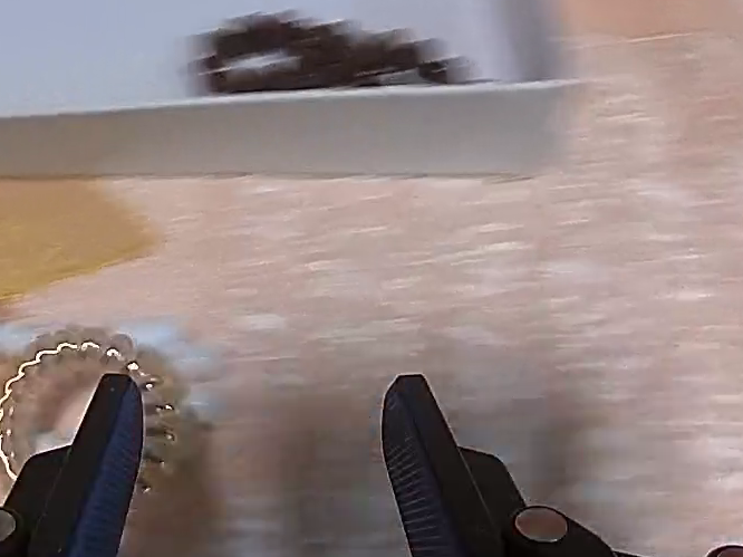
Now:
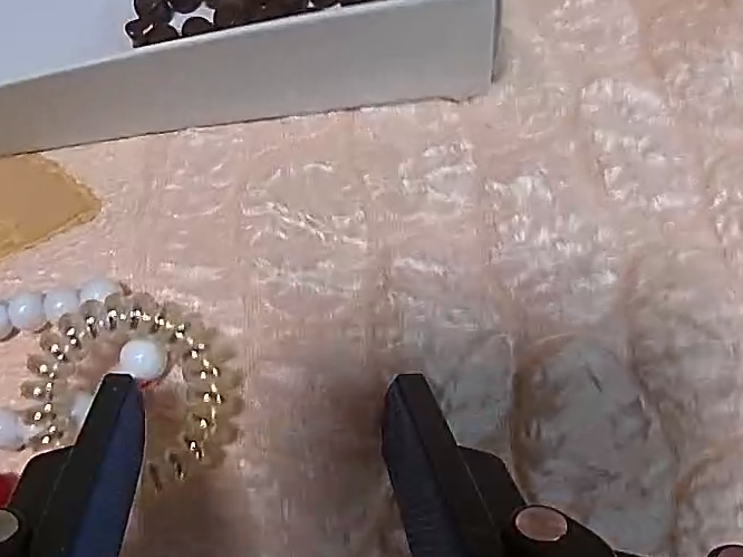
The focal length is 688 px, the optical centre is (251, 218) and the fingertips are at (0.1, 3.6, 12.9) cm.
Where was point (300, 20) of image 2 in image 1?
[381, 93]
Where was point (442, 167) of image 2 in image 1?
[495, 243]
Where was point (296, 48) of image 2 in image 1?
[373, 118]
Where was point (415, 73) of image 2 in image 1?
[478, 151]
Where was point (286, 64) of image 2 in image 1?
[361, 130]
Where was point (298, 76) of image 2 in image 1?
[370, 142]
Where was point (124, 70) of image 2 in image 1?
[198, 115]
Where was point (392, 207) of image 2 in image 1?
[445, 276]
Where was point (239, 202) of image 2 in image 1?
[301, 256]
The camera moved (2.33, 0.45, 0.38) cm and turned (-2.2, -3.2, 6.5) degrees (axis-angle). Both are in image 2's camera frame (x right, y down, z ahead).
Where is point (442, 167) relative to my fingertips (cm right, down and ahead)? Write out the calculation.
In image 1: (495, 243)
Lens distortion: small
Corrected for the turn = (495, 243) rotated by (2.2, 3.2, -6.5) degrees = (539, 186)
Disparity in x = 539 - 442 = 97 px
Pixels from centre = 539 - 251 = 288 px
Depth = (focal length * move right - pixels from centre * move ahead) / disparity = (688 * 2.33 - 288 * 0.38) / 97 = (1603.04 - 109.44) / 97 = 1493.6 / 97 = 15.4 cm
Right of the camera = (x - centre x) * depth / focal length = (442 - 251) * 15.4 / 688 = 4.3 cm
Down from the camera = (y - centre y) * depth / focal length = (167 - 218) * 15.4 / 688 = -1.1 cm
Offset = (right, down, depth) - fingertips = (4.3, -1.1, 15.4) - (0.1, 3.6, 12.9) = (4.2, -4.7, 2.5) cm
If I closed now, would that point be between the fingertips? no
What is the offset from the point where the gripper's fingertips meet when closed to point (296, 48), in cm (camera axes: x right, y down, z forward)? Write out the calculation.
In image 1: (373, 118)
Lens distortion: small
Corrected for the turn = (373, 118) rotated by (2.2, 3.2, -6.5) degrees = (400, 74)
Disparity in x = 400 - 296 = 104 px
Pixels from centre = 400 - 251 = 149 px
Depth = (focal length * move right - pixels from centre * move ahead) / disparity = (688 * 2.33 - 149 * 0.38) / 104 = (1603.04 - 56.62) / 104 = 1546.42 / 104 = 14.9 cm
Right of the camera = (x - centre x) * depth / focal length = (296 - 251) * 14.9 / 688 = 1.0 cm
Down from the camera = (y - centre y) * depth / focal length = (48 - 218) * 14.9 / 688 = -3.7 cm
Offset = (right, down, depth) - fingertips = (1.0, -3.7, 14.9) - (0.1, 3.6, 12.9) = (0.9, -7.3, 2.0) cm
If I closed now, would that point be between the fingertips? no
